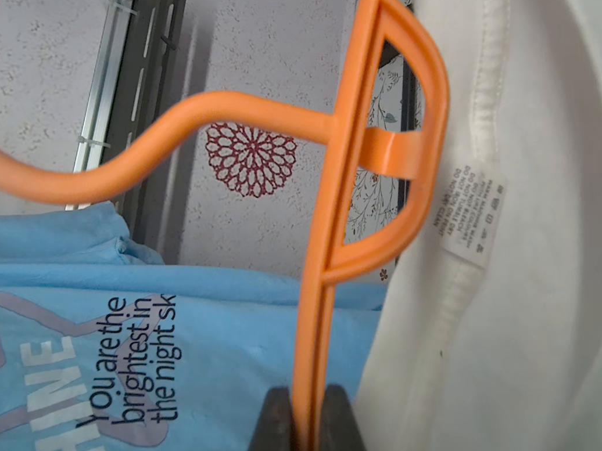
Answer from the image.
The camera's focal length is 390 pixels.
### Is point (197, 269) further back in the scene than point (150, 329)? (Y/N)
Y

### distance camera point (525, 59)
[metres] A rough figure will do.
0.09 m

### Estimate the distance from the camera to point (364, 15). [metres] A rough figure will do.
0.07 m

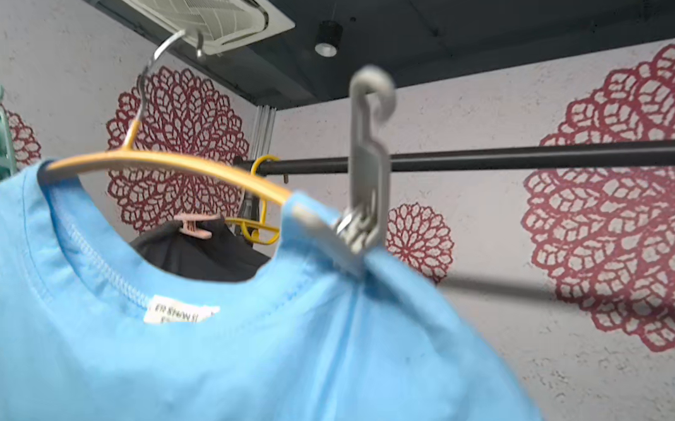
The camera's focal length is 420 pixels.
### Is point (232, 414) further back in the scene than point (69, 342)? (Y/N)
N

### distance camera point (403, 420)
[metres] A rough figure will do.
0.16 m

### Estimate the distance from the camera to point (137, 268). [metres] A rough figure will do.
0.23 m

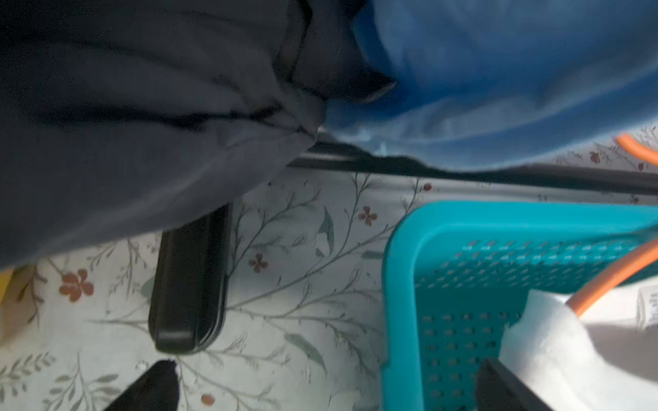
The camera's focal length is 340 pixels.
### Is point (197, 93) further back in the scene than point (170, 237)? (Y/N)
N

### distance camera point (379, 187)
[metres] A rough figure will do.
0.26 m

### Estimate the distance from the camera to point (283, 286). [metres] A rough figure will do.
0.23 m

